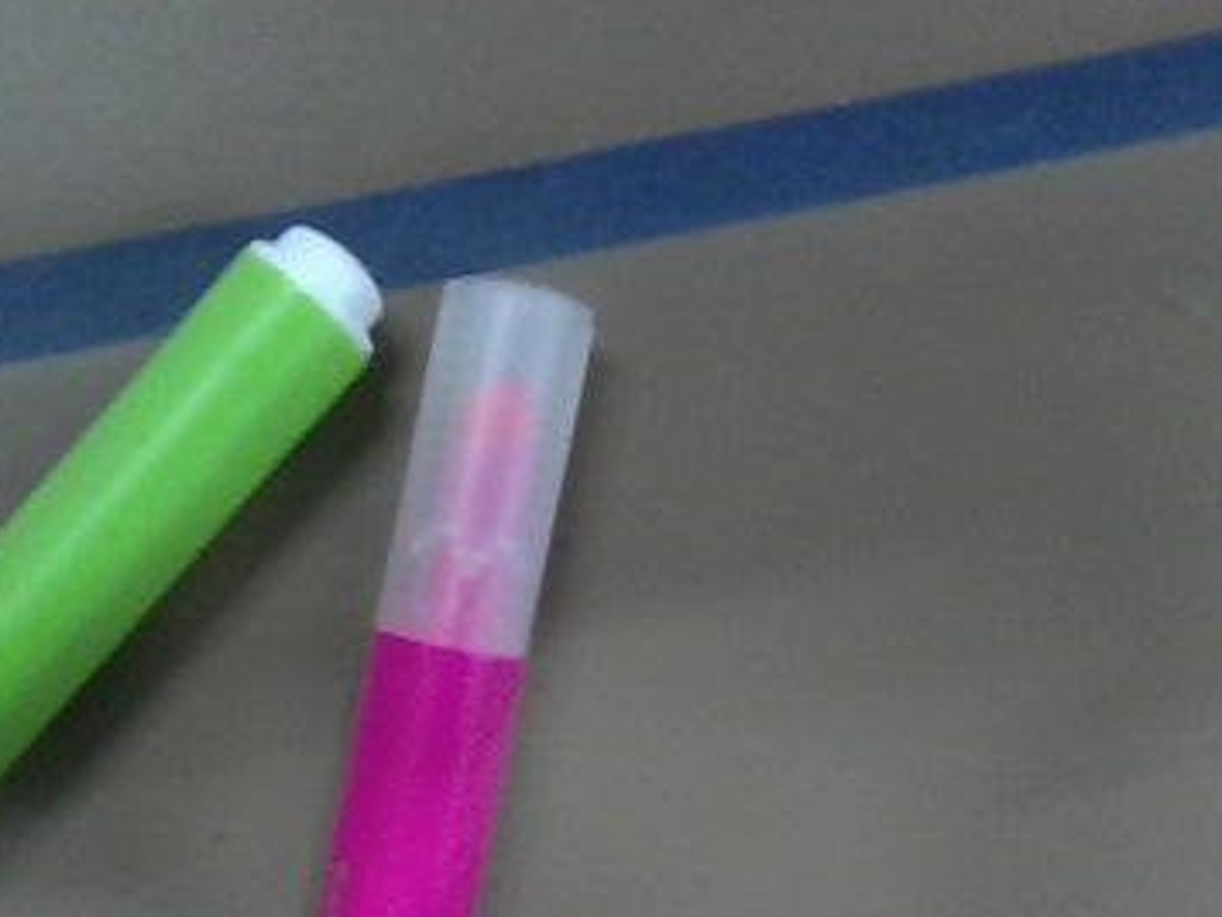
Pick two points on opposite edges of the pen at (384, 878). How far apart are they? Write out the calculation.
Actual size ≈ 1.5 cm
Edges: (332, 868), (476, 897)
Size in the image = sqrt((476 - 332)^2 + (897 - 868)^2) = 147 px
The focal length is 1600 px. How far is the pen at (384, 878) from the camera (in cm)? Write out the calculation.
Distance = focal length * actual size / size in the image = 1600 * 1.5 / 147 = 16.3 cm
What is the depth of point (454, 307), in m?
0.16
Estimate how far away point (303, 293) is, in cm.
15.1
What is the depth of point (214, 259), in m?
0.16
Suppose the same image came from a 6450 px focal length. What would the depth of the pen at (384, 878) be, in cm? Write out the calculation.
Distance = focal length * actual size / size in the image = 6450 * 1.5 / 147 = 65.8 cm
